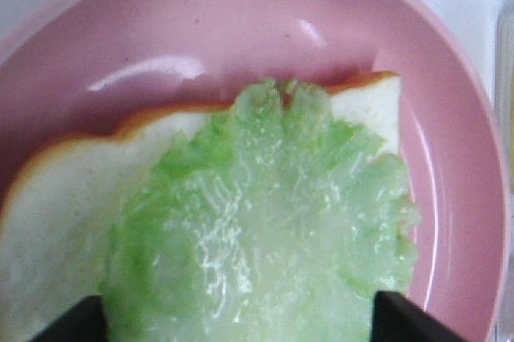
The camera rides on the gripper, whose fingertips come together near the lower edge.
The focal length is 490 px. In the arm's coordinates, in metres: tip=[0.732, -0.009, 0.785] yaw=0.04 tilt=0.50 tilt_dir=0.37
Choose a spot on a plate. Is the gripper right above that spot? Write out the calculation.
Plate: at (117, 47)
Going straight down, the gripper lands at: (205, 298)
Offset right in the picture ≈ -0.017 m
Offset up in the picture ≈ 0.068 m
Picture right, in the arm's axes = (cos(yaw), sin(yaw)) = (cos(0.04), sin(0.04)) = (0.999, 0.040)
Picture up, in the arm's axes = (-sin(yaw), cos(yaw)) = (-0.040, 0.999)
Move = offset right × picture right + offset up × picture up = -0.017 × (0.999, 0.040) + 0.068 × (-0.040, 0.999) = (-0.020, 0.067) m
Goal = tip + move = (0.732, -0.009) + (-0.020, 0.067) = (0.712, 0.058) m
Distance to move = √((-0.020)² + 0.067²) = 0.070 m
Lined up (within 0.02 m)? 0.070 ≥ 0.02, so no
